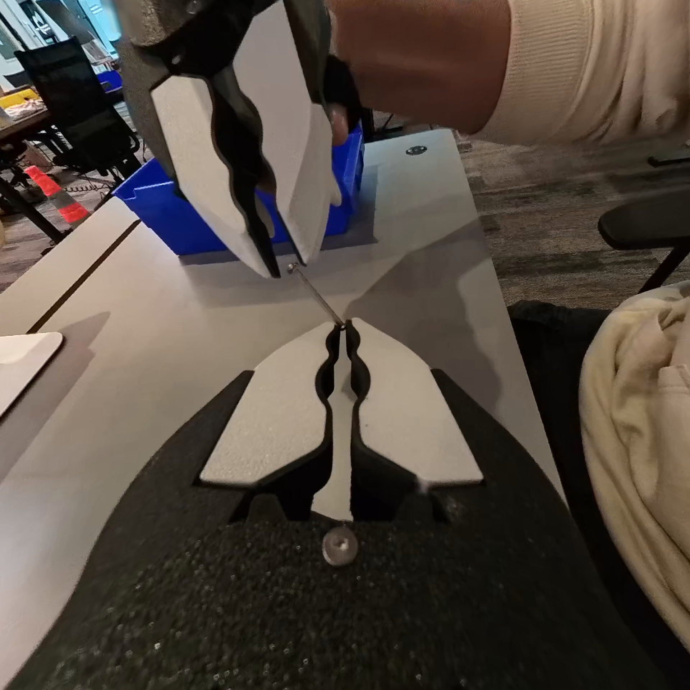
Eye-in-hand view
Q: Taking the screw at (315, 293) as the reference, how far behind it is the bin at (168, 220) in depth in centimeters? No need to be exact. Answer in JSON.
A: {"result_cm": 19}
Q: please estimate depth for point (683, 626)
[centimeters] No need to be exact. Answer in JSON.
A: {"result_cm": 22}
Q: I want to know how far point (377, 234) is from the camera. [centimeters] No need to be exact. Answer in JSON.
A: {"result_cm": 37}
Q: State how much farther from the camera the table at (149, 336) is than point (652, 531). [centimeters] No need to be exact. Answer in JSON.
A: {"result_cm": 9}
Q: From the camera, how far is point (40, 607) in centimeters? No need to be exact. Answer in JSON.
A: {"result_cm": 19}
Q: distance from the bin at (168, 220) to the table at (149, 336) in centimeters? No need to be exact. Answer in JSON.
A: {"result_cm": 16}
